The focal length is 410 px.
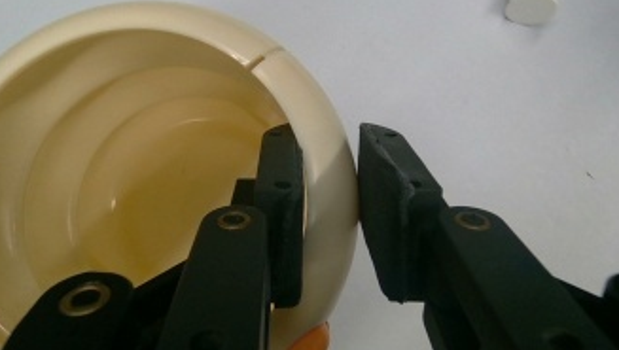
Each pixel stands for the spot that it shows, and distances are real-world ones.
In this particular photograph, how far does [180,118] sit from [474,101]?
16.7 cm

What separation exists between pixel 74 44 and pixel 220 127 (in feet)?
0.211

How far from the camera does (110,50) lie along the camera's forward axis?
0.383ft

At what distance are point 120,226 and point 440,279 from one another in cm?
13.3

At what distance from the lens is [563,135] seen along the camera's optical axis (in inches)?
9.48

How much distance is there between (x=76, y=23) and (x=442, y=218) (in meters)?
0.103

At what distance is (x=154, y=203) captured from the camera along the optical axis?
0.165 metres

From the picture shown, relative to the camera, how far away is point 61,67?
115 millimetres

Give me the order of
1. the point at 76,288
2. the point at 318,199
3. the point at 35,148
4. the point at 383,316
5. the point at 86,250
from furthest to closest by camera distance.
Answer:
the point at 383,316 → the point at 86,250 → the point at 35,148 → the point at 318,199 → the point at 76,288

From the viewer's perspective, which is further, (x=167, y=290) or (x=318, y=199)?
(x=318, y=199)

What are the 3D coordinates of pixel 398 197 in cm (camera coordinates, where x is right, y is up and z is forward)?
(1.8, -0.4, 8.2)

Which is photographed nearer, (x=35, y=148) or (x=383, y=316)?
(x=35, y=148)

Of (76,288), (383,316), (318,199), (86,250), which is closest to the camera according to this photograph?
(76,288)

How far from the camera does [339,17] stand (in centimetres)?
23.9

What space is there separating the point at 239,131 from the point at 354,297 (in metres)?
0.105

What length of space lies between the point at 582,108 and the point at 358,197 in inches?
8.32

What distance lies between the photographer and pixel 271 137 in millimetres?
101

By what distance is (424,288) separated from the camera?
82mm

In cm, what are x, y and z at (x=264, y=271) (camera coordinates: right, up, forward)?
(-0.7, -1.5, 6.3)

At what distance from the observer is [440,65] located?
240mm

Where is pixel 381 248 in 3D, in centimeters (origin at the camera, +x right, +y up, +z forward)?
(1.5, -1.6, 8.9)

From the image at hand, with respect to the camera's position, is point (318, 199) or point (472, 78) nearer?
point (318, 199)

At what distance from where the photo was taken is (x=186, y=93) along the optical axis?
152 mm
